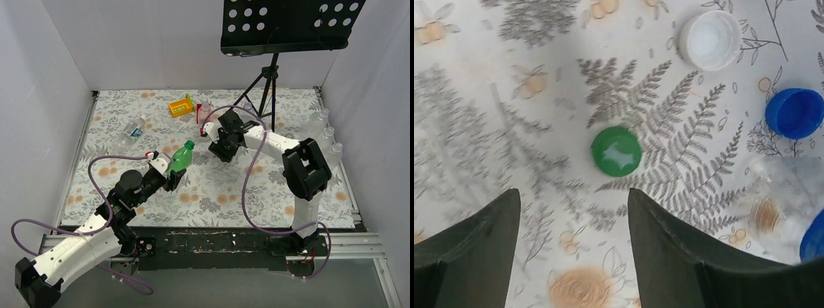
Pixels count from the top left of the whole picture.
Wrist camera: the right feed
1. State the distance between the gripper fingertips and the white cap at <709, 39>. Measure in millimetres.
Looks like 118 mm.
